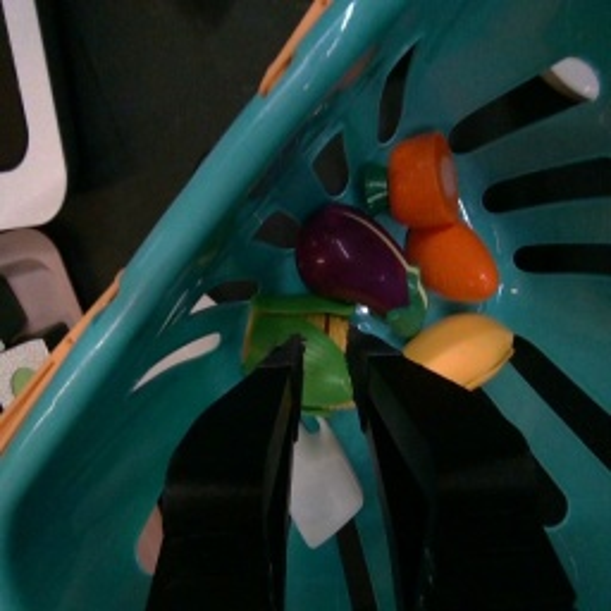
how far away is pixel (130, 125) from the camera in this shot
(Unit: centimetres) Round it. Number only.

20

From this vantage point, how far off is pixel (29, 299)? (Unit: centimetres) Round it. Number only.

21

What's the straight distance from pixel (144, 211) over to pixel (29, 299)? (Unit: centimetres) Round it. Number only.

8

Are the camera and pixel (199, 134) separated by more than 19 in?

no

